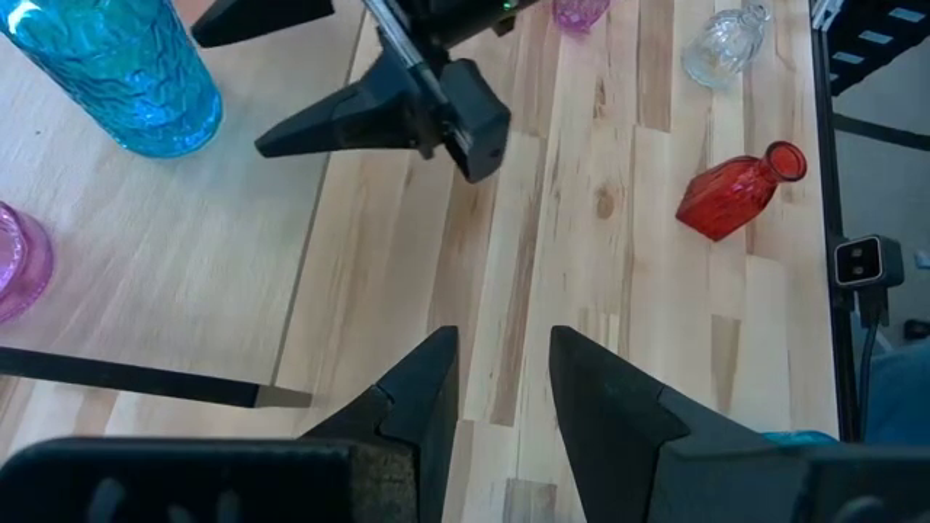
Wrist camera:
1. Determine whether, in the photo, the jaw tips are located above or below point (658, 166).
Below.
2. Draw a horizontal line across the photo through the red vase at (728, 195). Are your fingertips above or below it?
Below.
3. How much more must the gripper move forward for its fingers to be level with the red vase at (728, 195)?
About 32.4 cm.
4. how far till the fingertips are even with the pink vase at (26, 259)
About 11.5 cm.
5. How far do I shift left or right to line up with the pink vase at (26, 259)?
Left: 22.3 cm.
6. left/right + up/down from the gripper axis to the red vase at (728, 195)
Right: 22.5 cm, down: 2.9 cm.
